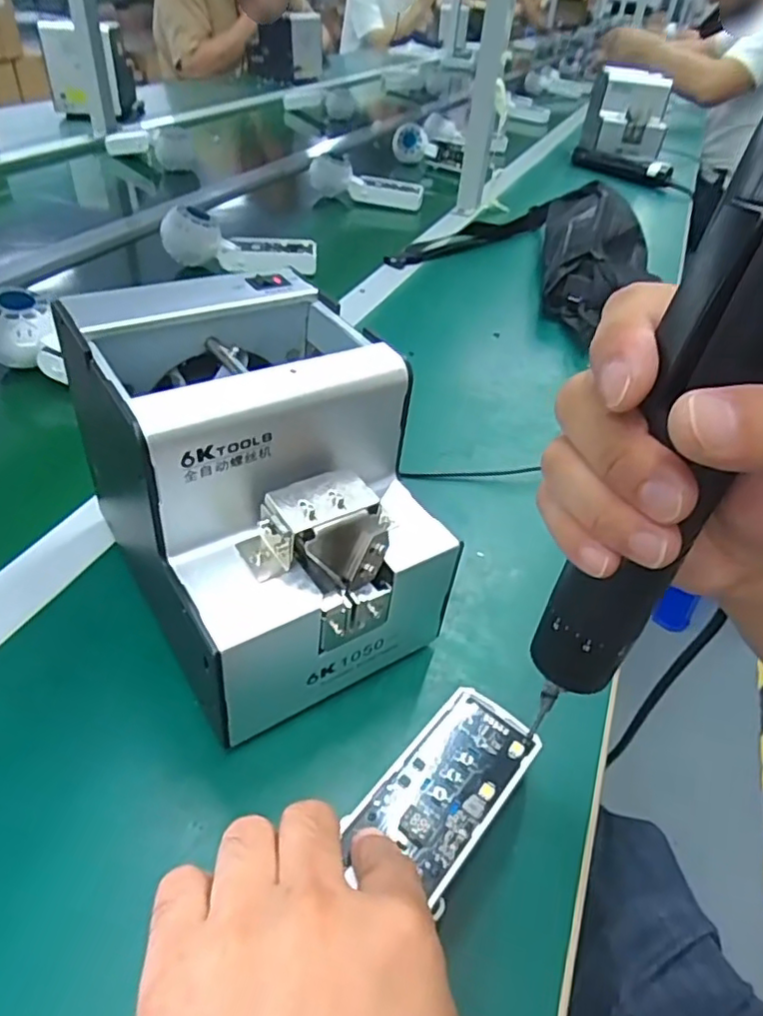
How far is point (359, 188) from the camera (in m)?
0.912
